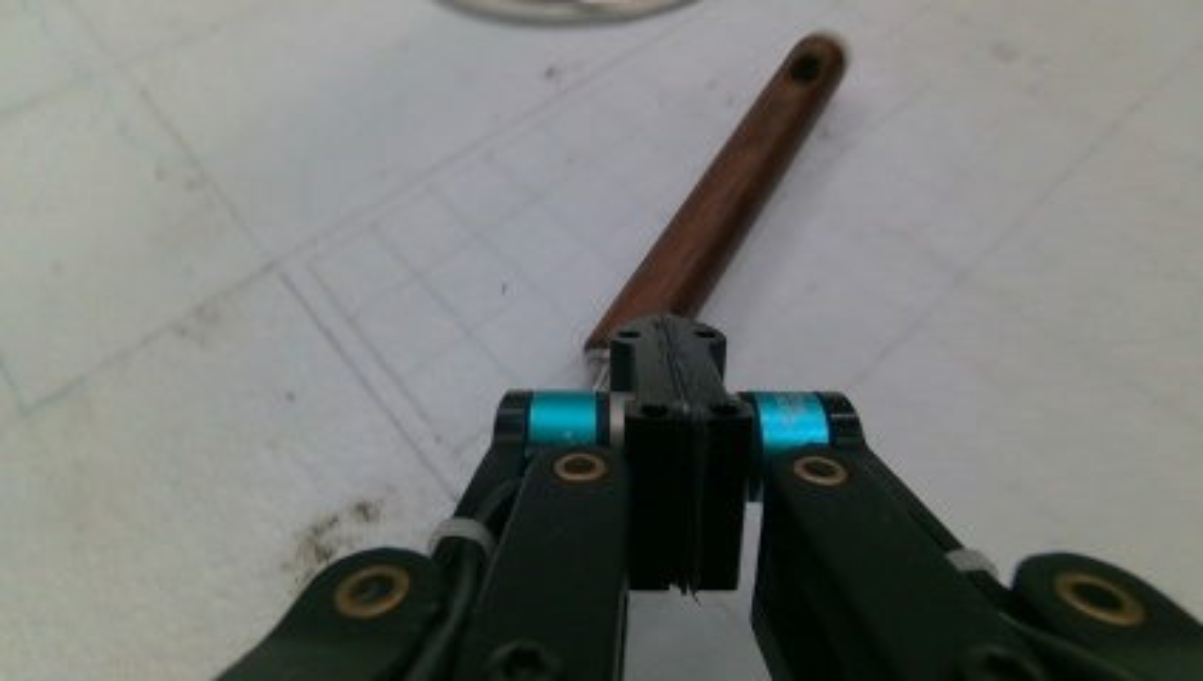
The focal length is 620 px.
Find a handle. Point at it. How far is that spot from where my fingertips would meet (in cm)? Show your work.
Where the fingertips would meet: at (654, 381), depth ≈ 11.4 cm
Handle: at (724, 200), depth ≈ 14.9 cm
Ahead = object depth − fingertip depth = 14.9 − 11.4 = 3.5 cm
Right of the fingertips ≈ 2.0 cm
Down from the fingertips ≈ -4.1 cm
Total distance = √(ahead² + right² + down²) = √(3.5² + 2.0² + (-4.1)²) = 5.7 cm
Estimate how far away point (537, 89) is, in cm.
19.8
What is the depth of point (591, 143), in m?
0.18
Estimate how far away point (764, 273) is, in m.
0.15
